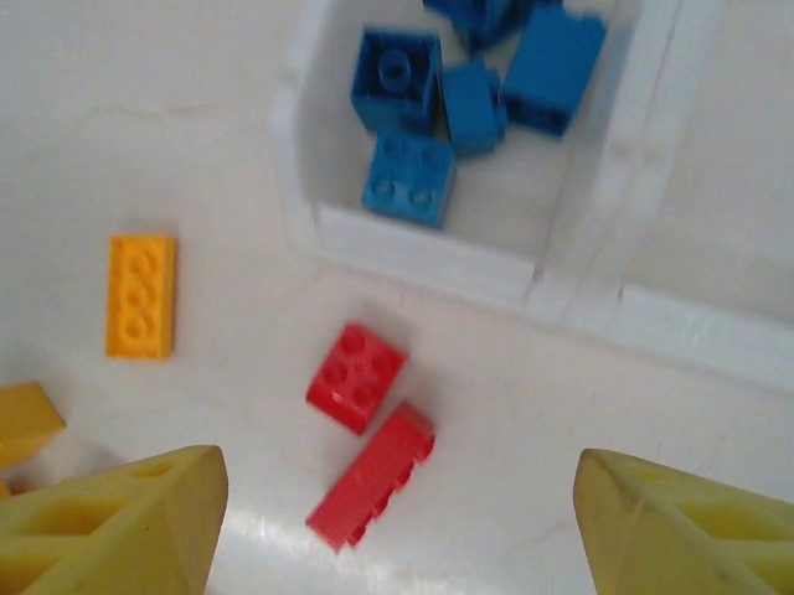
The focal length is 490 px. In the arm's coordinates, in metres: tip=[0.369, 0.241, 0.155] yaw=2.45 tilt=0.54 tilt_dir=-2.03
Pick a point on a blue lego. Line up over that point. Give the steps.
Blue lego: pixel (552, 65)
Going straight down, the gripper lands at: (440, 386)
Offset right in the picture ≈ 0.049 m
Offset up in the picture ≈ 0.134 m
Picture right, in the arm's axes = (cos(yaw), sin(yaw)) = (cos(2.45), sin(2.45)) = (-0.770, 0.638)
Picture up, in the arm's axes = (-sin(yaw), cos(yaw)) = (-0.638, -0.770)
Move = offset right * picture right + offset up * picture up = 0.049 * (-0.770, 0.638) + 0.134 * (-0.638, -0.770) = (-0.123, -0.072) m
Target = tip + move = (0.369, 0.241) + (-0.123, -0.072) = (0.246, 0.169) m
Length of the move = sqrt((-0.123)^2 + (-0.072)^2) = 0.143 m
Lined up before moving (within 0.02 m)? 0.143 >= 0.02, so no
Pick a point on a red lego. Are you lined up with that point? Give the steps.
Red lego: pixel (403, 440)
Going straight down, the gripper lands at: (440, 386)
Offset right in the picture ≈ -0.013 m
Offset up in the picture ≈ -0.019 m
Picture right, in the arm's axes = (cos(yaw), sin(yaw)) = (cos(2.45), sin(2.45)) = (-0.770, 0.638)
Picture up, in the arm's axes = (-sin(yaw), cos(yaw)) = (-0.638, -0.770)
Move = offset right * picture right + offset up * picture up = -0.013 * (-0.770, 0.638) + (-0.019) * (-0.638, -0.770) = (0.022, 0.006) m
Target = tip + move = (0.369, 0.241) + (0.022, 0.006) = (0.391, 0.247) m
Length of the move = sqrt(0.022^2 + 0.006^2) = 0.023 m
Lined up (within 0.02 m)? 0.023 >= 0.02, so no
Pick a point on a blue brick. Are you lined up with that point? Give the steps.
Blue brick: pixel (412, 170)
Going straight down, the gripper lands at: (440, 386)
Offset right in the picture ≈ -0.008 m
Offset up in the picture ≈ 0.091 m
Picture right, in the arm's axes = (cos(yaw), sin(yaw)) = (cos(2.45), sin(2.45)) = (-0.770, 0.638)
Picture up, in the arm's axes = (-sin(yaw), cos(yaw)) = (-0.638, -0.770)
Move = offset right * picture right + offset up * picture up = -0.008 * (-0.770, 0.638) + 0.091 * (-0.638, -0.770) = (-0.052, -0.075) m
Target = tip + move = (0.369, 0.241) + (-0.052, -0.075) = (0.317, 0.166) m
Length of the move = sqrt((-0.052)^2 + (-0.075)^2) = 0.091 m
Lined up (within 0.02 m)? 0.091 >= 0.02, so no
